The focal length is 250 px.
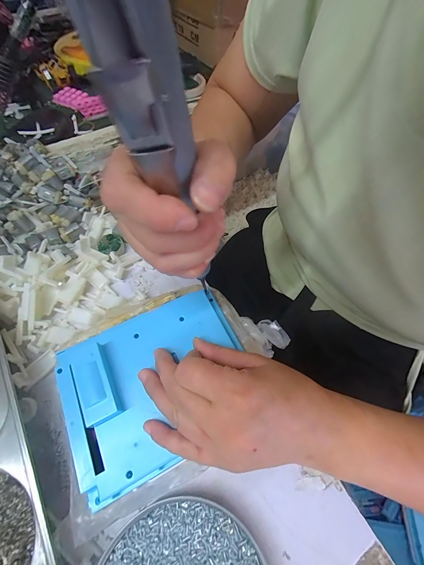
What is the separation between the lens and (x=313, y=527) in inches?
8.78

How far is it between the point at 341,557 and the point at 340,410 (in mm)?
151

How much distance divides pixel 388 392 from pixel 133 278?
15.38 inches

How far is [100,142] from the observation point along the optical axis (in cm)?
42.1

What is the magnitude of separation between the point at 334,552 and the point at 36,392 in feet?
1.024

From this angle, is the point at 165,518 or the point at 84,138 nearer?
the point at 165,518

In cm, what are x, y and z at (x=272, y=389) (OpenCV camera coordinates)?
(4.0, 7.0, 16.5)

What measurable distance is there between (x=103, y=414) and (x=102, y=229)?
0.817ft

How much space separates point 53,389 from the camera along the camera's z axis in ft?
0.866

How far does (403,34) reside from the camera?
143 mm

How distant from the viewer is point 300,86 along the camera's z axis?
0.216 metres

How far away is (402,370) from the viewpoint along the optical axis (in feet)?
1.156

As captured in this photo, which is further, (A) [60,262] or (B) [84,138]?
(B) [84,138]

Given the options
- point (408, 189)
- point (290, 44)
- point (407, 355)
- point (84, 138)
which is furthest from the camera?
point (84, 138)

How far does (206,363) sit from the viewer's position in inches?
6.85

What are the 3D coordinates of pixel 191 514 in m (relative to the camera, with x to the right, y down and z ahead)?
(-0.017, 0.194, 0.210)

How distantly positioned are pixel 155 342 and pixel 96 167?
12.79 inches

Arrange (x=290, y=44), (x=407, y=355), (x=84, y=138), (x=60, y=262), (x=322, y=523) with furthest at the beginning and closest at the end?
(x=84, y=138) → (x=407, y=355) → (x=60, y=262) → (x=322, y=523) → (x=290, y=44)

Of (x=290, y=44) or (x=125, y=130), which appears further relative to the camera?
(x=290, y=44)

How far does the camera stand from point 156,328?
238mm

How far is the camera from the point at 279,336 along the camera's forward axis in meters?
0.254

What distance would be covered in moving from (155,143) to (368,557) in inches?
13.73

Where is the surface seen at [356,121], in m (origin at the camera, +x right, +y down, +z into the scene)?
(0.103, -0.115, 0.179)
